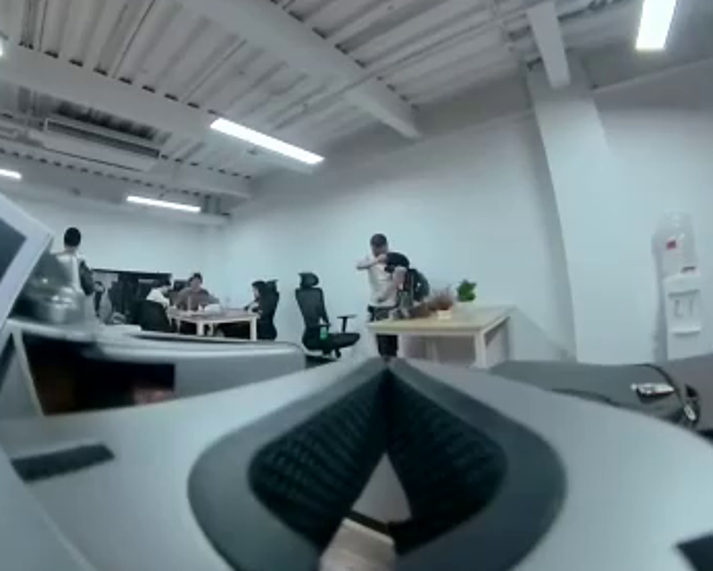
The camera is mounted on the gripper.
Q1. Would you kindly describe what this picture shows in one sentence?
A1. A wide-angle view of a white-walled office with several people around desks, a person standing by a table with plants, an office chair, and part of a grey and black device in the foreground.

Q2. How far into the scene is pixel <459, 65>, counting from the camera in feet? Digits only.
A2. 7.8

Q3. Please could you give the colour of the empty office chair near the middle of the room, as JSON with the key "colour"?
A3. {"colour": "black"}

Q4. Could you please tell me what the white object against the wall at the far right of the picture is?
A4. A water dispenser

